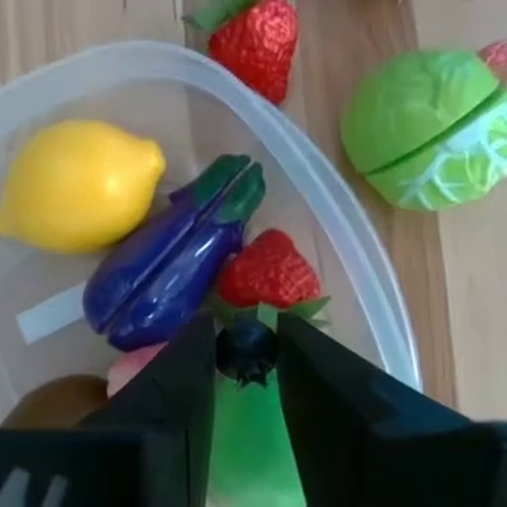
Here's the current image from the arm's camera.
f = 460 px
**Is a rightward sweep from the image centre the one that risks meeting the purple eggplant?**
no

**Should the camera swing right or left to bring the yellow lemon toward the centre of the view?**
left

**A vertical line starts at the photo's centre and slides sideways. To reach a side edge without ever crossing the yellow lemon, which way should it slide, left or right?**
right

**Does dragging the purple eggplant rightward take it away from the middle of the image?**
no

